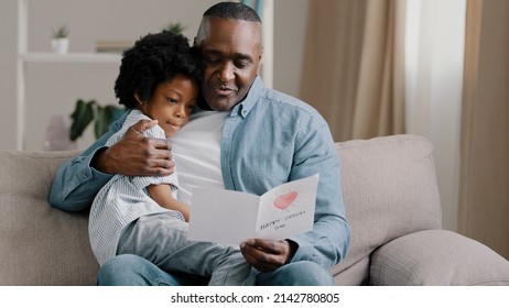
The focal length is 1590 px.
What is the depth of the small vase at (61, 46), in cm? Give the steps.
Edges: (50, 43), (69, 43)
Physical size ≈ 7.6 cm
Size in pixels = 69 - 50 = 19 px
Distance from the camera = focal length × physical size / size in pixels = 1590 × 7.6 / 19 = 636.0 cm
